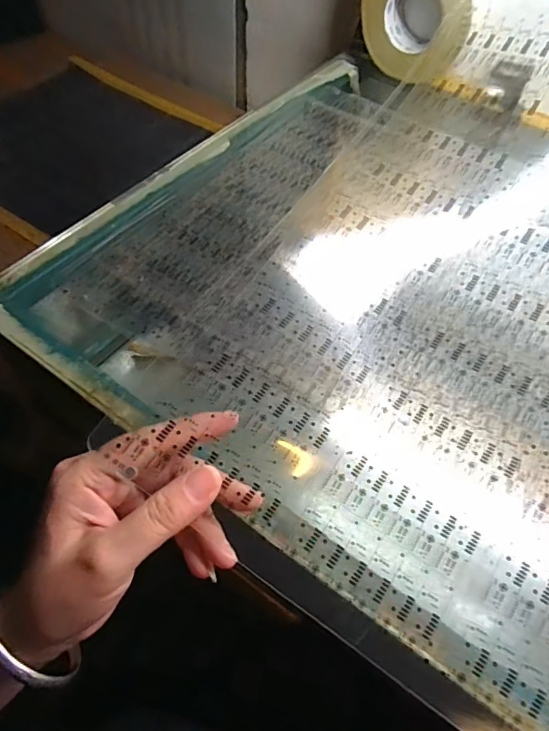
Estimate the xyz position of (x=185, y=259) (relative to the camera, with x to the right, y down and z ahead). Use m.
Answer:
(-0.080, -0.095, 0.413)

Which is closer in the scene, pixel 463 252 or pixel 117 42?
pixel 463 252

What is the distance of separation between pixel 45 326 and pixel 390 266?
272 mm

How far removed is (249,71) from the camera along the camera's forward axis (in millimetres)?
891

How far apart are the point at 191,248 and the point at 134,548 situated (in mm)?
291

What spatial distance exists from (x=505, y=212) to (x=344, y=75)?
48.2cm

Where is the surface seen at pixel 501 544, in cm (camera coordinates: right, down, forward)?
(10.9, 8.6, 21.6)

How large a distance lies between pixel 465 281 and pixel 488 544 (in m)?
0.146

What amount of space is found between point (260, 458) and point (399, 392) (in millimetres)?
84

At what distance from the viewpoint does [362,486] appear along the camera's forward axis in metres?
0.230

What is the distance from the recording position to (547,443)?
231 millimetres

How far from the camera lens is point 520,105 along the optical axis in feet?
0.974

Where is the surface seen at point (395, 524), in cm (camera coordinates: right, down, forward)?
(6.0, 7.9, 22.3)

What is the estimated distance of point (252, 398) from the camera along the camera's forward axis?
23.0 cm

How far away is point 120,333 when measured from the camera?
0.362 meters

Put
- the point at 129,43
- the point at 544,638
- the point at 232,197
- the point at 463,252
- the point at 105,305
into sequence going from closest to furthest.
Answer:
the point at 544,638, the point at 463,252, the point at 105,305, the point at 232,197, the point at 129,43

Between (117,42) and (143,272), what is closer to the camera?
(143,272)

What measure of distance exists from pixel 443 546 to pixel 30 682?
0.668 feet

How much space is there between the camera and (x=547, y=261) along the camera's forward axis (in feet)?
0.866

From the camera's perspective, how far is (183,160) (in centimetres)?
49.6

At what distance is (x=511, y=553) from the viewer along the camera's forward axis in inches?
8.46

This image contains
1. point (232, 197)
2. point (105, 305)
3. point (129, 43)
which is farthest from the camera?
point (129, 43)

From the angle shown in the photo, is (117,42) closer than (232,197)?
No
